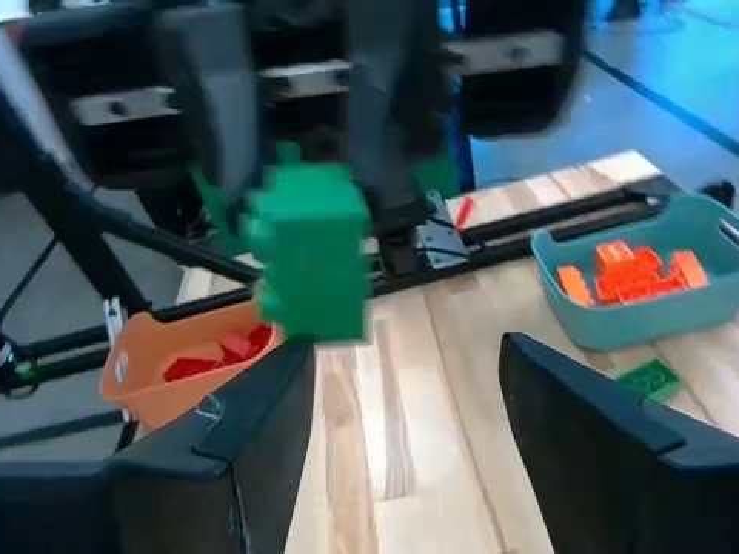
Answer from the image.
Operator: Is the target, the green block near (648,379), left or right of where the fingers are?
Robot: Right
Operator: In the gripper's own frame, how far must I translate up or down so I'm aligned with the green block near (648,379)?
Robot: Down: 19.9 centimetres
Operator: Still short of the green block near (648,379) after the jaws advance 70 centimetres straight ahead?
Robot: No
